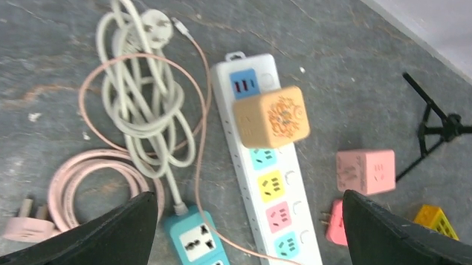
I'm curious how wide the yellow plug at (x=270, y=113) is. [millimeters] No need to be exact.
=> About 75 mm.
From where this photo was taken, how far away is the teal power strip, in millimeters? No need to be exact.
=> It's about 353 mm away.
